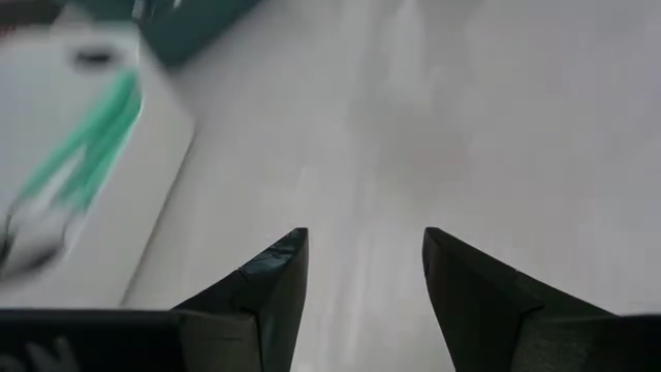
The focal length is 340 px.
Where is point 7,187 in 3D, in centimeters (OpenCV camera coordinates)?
(-25.3, -0.1, 25.7)

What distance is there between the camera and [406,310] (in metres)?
0.182

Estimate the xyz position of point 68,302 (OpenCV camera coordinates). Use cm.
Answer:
(-14.9, 6.4, 18.6)

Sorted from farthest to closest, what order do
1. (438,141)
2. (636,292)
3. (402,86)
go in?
1. (402,86)
2. (438,141)
3. (636,292)

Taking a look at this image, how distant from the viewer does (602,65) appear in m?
0.224

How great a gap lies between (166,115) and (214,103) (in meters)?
0.055

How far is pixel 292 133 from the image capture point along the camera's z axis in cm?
25.6

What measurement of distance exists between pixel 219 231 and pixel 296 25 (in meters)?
0.208

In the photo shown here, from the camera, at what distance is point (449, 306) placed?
0.086m

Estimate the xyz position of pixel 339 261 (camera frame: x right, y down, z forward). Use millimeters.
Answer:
(4, 44, 203)

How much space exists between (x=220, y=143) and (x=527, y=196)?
0.727ft

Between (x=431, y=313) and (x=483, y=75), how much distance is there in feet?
0.562

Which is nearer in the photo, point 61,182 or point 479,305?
point 479,305

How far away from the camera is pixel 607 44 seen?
0.231 m

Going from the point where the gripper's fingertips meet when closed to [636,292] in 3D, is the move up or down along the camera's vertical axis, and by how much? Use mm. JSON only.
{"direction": "down", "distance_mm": 32}

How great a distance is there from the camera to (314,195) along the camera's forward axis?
0.228m

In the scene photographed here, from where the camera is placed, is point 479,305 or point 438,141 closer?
point 479,305

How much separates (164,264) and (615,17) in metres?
0.365

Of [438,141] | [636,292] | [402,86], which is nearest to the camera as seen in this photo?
[636,292]

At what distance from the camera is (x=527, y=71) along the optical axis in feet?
0.772

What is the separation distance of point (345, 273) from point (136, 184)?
150 mm

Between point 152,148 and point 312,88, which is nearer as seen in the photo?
point 152,148

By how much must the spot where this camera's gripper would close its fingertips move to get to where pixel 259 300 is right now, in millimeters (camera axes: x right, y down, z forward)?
(-24, 2, -47)

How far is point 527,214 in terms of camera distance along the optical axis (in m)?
0.191

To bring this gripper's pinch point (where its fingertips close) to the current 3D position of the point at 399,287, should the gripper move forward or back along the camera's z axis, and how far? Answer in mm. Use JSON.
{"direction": "forward", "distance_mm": 79}

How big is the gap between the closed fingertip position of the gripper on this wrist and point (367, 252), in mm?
95

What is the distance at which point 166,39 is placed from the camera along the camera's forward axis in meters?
0.306
